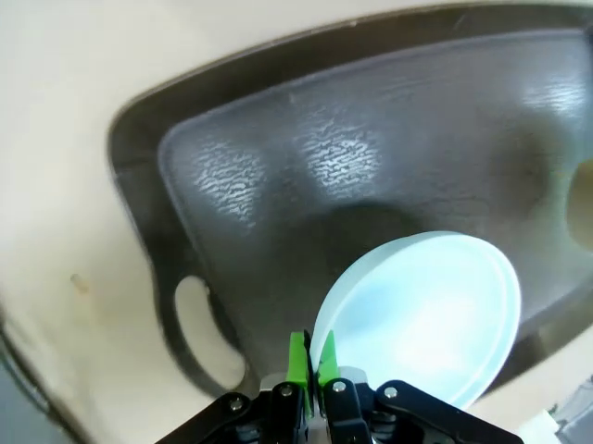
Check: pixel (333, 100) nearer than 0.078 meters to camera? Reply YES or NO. NO.
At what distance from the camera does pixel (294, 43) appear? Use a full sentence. The depth at pixel (294, 43) is 0.156 meters.
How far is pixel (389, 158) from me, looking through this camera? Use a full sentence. Pixel (389, 158) appears at a camera distance of 0.187 meters.
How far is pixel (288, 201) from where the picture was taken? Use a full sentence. The z-distance from the camera to pixel (288, 201) is 0.186 meters.
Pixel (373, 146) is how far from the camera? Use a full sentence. The estimated depth of pixel (373, 146) from the camera is 0.183 meters.
